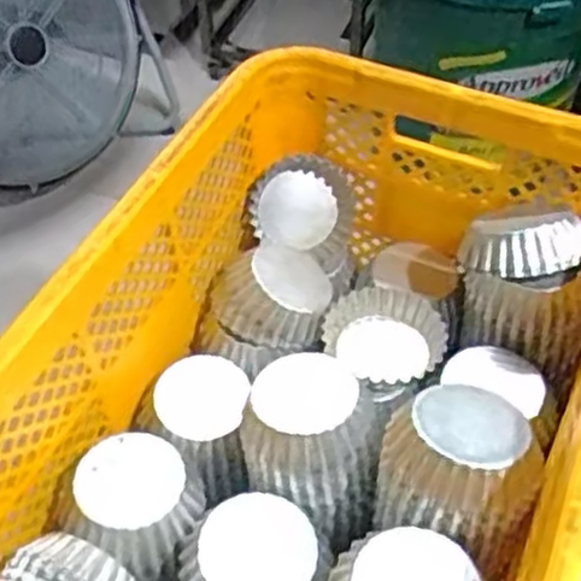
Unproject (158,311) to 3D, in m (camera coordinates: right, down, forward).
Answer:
(-0.107, 0.016, 0.686)

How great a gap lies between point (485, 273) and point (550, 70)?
38.02 inches

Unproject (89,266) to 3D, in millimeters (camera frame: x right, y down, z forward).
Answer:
(-138, -16, 579)

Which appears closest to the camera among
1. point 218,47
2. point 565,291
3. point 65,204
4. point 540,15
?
point 565,291

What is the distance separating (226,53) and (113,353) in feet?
5.176

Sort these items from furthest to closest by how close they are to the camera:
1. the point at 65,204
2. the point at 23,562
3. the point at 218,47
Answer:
the point at 218,47, the point at 65,204, the point at 23,562

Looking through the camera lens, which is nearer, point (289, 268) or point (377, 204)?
point (289, 268)

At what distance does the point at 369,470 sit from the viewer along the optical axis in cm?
63.0

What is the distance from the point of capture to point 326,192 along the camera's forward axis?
0.821 metres

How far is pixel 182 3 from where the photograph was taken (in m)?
2.005

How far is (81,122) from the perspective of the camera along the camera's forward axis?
167.8 cm

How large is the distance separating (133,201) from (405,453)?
10.09 inches

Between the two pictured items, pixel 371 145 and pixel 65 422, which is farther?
pixel 371 145

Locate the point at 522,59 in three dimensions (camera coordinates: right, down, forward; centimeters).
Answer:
(41.7, -41.6, 152.5)

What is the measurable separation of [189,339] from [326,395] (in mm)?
161

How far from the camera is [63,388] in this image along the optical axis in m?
0.588

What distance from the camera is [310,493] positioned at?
609 mm

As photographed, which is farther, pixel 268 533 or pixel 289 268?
pixel 289 268

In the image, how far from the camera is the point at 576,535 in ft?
1.496

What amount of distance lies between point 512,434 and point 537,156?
0.255 meters

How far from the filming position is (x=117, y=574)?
22.02 inches

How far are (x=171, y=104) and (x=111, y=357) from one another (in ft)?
4.820

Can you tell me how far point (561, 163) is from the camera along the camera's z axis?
698 mm
